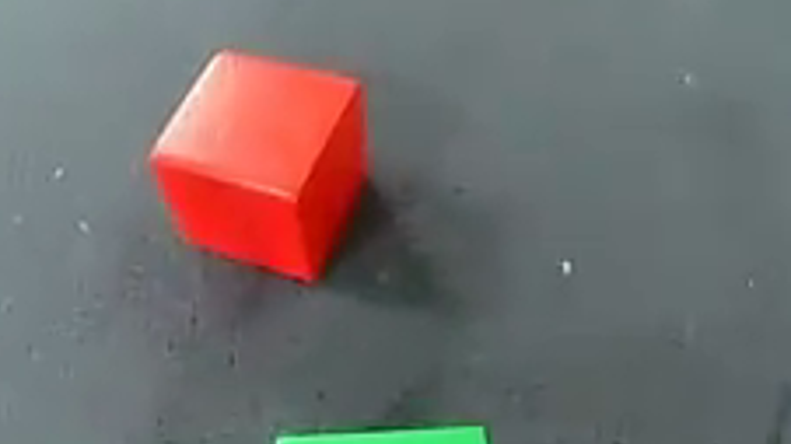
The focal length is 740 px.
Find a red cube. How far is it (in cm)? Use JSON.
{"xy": [264, 155], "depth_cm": 12.4}
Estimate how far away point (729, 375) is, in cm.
14.0
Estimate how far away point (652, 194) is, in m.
0.160
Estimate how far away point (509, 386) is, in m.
0.138
